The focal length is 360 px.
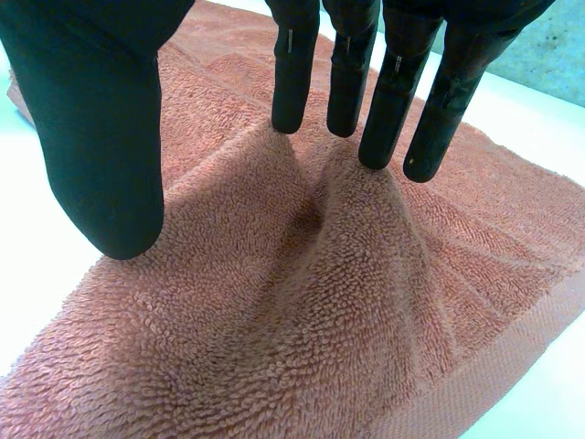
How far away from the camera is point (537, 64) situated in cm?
59.0

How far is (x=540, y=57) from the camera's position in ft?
1.92

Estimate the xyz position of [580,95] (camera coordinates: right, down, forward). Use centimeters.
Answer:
(46.9, -19.5, 57.4)

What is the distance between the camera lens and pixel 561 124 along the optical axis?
0.51 m

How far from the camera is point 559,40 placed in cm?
56.2

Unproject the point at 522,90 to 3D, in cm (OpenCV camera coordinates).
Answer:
(38.6, -21.0, 59.1)

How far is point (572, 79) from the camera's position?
572 millimetres

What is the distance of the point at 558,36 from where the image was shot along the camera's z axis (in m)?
0.56

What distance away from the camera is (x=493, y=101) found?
535mm

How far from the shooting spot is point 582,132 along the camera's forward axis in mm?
508

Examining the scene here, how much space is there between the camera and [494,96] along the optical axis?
1.803 ft
